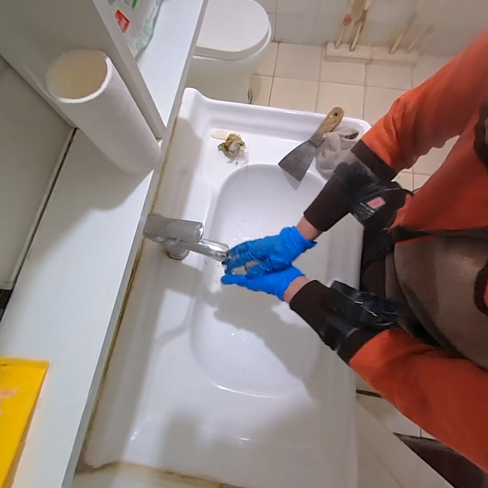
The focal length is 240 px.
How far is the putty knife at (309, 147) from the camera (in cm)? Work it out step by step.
Edge pixels: (338, 106), (288, 174)
Real size across the view ≈ 21.4 cm
Size in pixels = √((338 − 288)² + (174 − 106)²) = 84 px
Depth = focal length × real size / size in pixels = 240 × 21.4 / 84 = 61.1 cm
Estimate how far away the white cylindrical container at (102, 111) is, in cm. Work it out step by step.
Edge pixels: (65, 52), (140, 175)
Real size across the view ≈ 12.8 cm
Size in pixels = √((140 − 65)² + (175 − 52)²) = 144 px
Depth = focal length × real size / size in pixels = 240 × 12.8 / 144 = 21.3 cm
